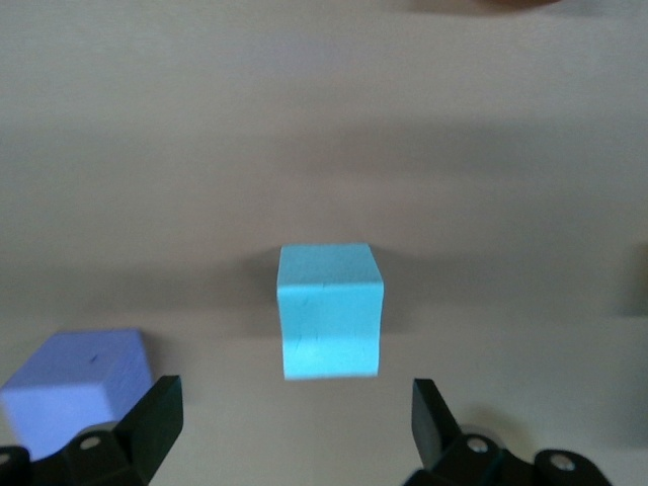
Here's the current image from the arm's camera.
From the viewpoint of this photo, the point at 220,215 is 25.7 centimeters away.
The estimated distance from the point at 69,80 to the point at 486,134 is 24.9 centimeters.
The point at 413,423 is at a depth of 14.6 centimeters.
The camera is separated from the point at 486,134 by 24.4 centimeters.
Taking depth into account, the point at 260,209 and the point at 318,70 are 9.2 centimeters apart.
